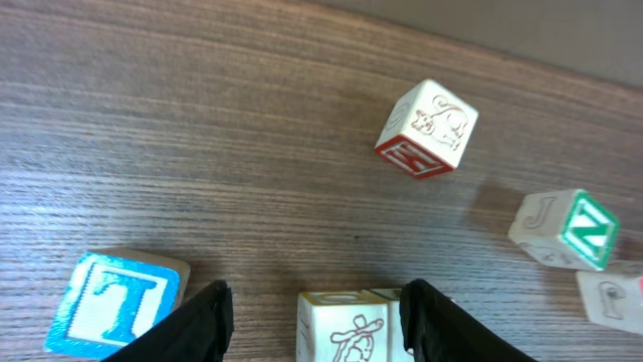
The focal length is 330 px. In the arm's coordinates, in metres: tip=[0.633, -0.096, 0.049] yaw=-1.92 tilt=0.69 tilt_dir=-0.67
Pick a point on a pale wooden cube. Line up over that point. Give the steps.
Pale wooden cube: at (564, 229)
Spot straight below the gripper: (291, 280)
Error right in the picture ≈ 0.118 m
Error up in the picture ≈ 0.023 m
Picture right, in the arm's axes = (cos(yaw), sin(yaw)) = (cos(-1.92), sin(-1.92)) = (-0.342, -0.940)
Picture up, in the arm's axes = (-sin(yaw), cos(yaw)) = (0.940, -0.342)
Move = error right · picture right + error up · picture up = 0.118 · (-0.342, -0.940) + 0.023 · (0.940, -0.342) = (-0.019, -0.119) m
New position = tip + move = (0.633, -0.096) + (-0.019, -0.119) = (0.614, -0.215) m
Distance to move = √((-0.019)² + (-0.119)²) = 0.121 m
Lined up before moving (within 0.02 m)? 0.121 ≥ 0.02, so no
